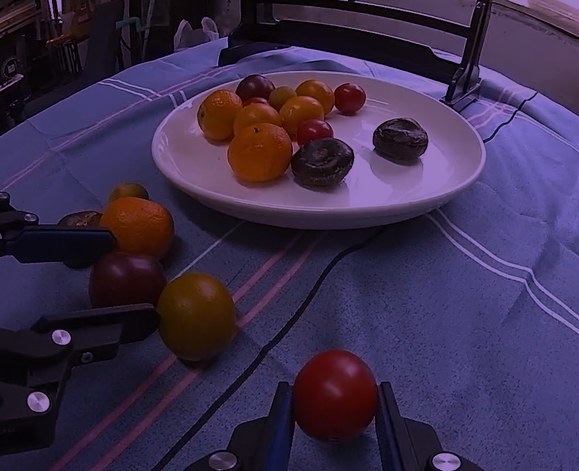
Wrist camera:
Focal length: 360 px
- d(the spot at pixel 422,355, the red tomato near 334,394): 0.074 m
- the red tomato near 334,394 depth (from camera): 0.102 m
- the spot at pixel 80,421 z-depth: 0.135 m
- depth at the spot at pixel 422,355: 0.157 m
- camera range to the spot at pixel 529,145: 0.340 m
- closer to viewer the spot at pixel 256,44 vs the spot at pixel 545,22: The spot at pixel 256,44
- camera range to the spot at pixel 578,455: 0.108 m
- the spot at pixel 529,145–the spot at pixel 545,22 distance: 0.750 m
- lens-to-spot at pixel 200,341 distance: 0.146 m
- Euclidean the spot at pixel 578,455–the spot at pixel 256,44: 0.638 m
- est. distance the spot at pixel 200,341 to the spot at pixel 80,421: 0.075 m
